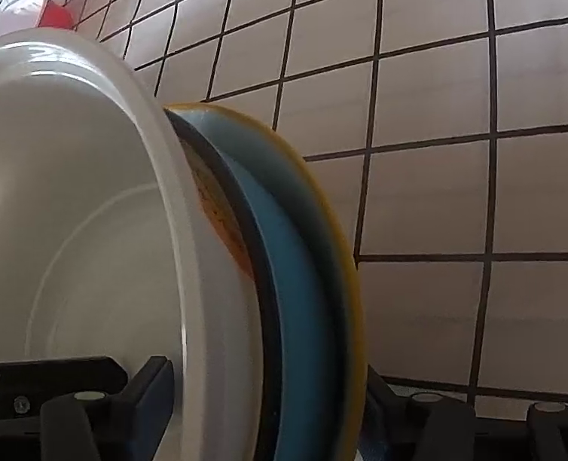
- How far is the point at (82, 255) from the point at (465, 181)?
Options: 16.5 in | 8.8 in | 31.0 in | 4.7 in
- 4.7 in
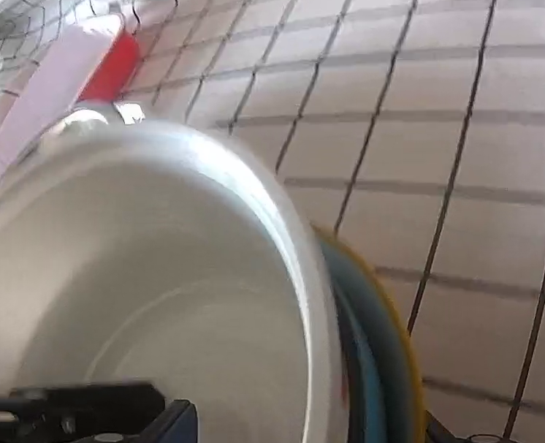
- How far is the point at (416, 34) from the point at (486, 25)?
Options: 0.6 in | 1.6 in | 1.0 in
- 1.6 in
